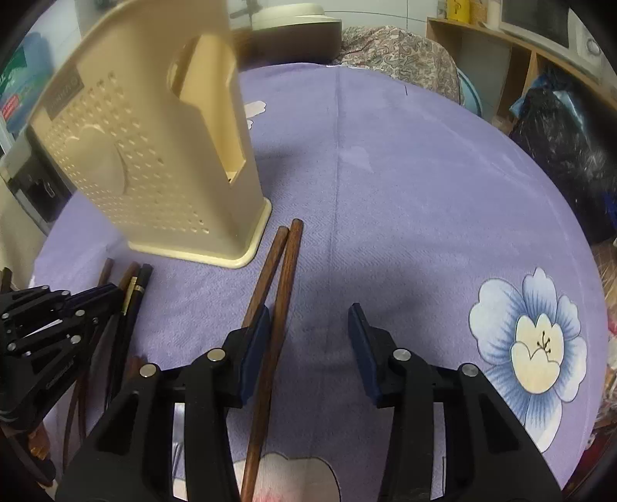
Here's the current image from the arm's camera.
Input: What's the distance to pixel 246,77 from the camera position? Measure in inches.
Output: The depth is 13.8 inches.
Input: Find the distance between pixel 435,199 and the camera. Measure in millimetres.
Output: It's about 169 millimetres away.
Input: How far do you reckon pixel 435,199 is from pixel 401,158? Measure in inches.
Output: Estimated: 2.2 inches.
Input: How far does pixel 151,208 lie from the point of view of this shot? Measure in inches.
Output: Maybe 4.7 inches.
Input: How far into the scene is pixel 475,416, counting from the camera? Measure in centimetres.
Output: About 4.4 centimetres from the camera.
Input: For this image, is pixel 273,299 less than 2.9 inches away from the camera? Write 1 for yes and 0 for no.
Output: 0
